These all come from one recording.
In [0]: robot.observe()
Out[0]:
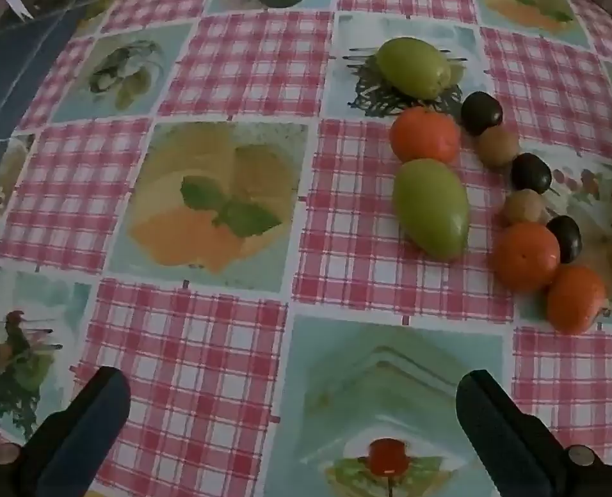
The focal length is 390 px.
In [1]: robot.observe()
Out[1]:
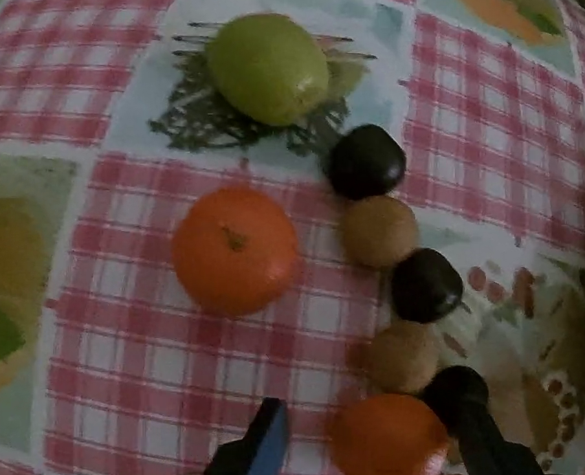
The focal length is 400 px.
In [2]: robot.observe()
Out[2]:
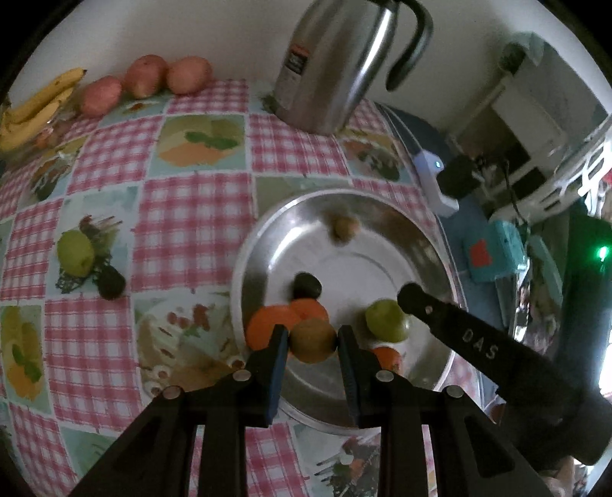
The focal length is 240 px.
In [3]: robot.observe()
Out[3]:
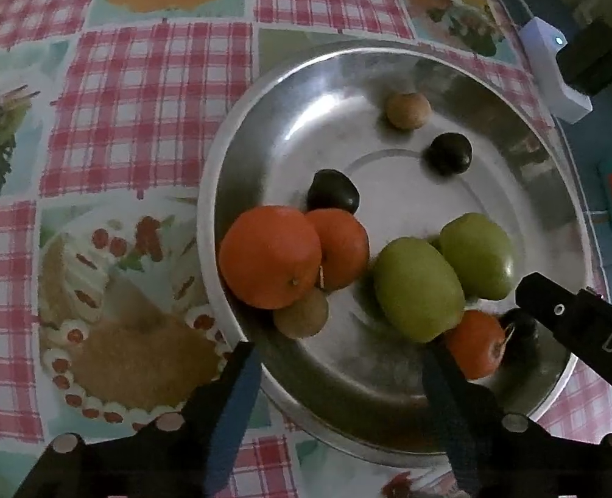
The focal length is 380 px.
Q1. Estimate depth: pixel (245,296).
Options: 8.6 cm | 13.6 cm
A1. 13.6 cm

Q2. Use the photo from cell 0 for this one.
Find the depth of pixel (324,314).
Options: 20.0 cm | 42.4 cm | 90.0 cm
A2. 20.0 cm

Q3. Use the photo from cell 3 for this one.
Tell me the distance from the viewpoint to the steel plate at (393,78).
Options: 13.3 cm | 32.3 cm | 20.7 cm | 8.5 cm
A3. 20.7 cm

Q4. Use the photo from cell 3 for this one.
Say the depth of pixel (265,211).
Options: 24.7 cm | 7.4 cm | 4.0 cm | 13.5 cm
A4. 13.5 cm

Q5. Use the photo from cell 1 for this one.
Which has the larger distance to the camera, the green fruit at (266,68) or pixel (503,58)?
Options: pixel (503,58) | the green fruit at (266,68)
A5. pixel (503,58)

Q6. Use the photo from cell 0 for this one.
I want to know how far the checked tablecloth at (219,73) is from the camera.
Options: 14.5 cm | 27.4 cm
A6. 27.4 cm

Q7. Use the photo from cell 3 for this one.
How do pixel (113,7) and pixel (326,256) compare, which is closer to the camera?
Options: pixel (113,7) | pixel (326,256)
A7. pixel (326,256)

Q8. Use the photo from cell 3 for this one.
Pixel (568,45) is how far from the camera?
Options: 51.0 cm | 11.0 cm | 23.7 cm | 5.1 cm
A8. 23.7 cm

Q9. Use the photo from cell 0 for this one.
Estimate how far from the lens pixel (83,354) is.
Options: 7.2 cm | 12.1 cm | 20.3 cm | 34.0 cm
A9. 20.3 cm

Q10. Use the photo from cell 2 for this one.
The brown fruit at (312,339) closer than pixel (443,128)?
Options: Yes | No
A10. Yes

